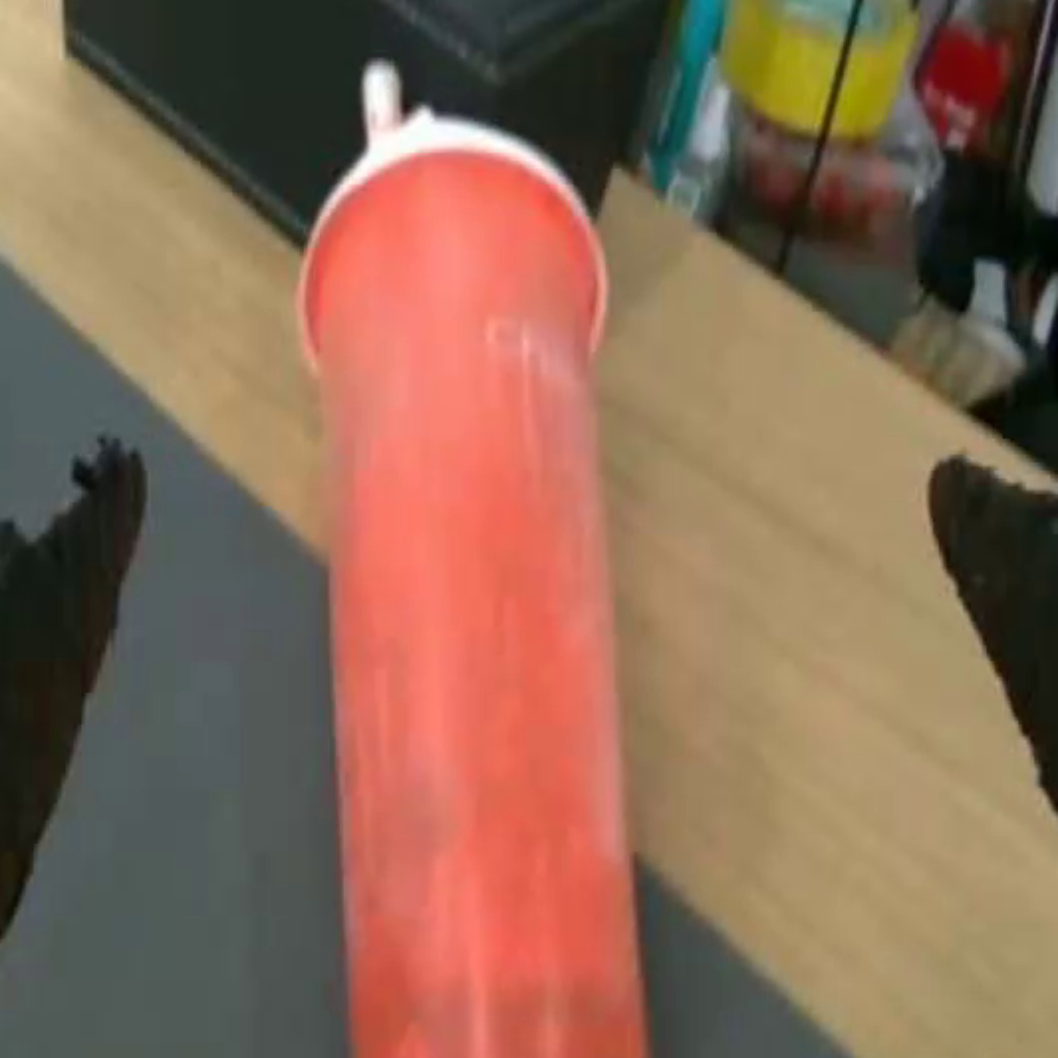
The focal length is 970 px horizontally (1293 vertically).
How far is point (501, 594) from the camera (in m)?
0.219
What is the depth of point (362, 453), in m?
0.238
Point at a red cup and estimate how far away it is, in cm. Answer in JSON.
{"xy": [483, 604], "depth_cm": 21.7}
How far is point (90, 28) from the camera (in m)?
0.385
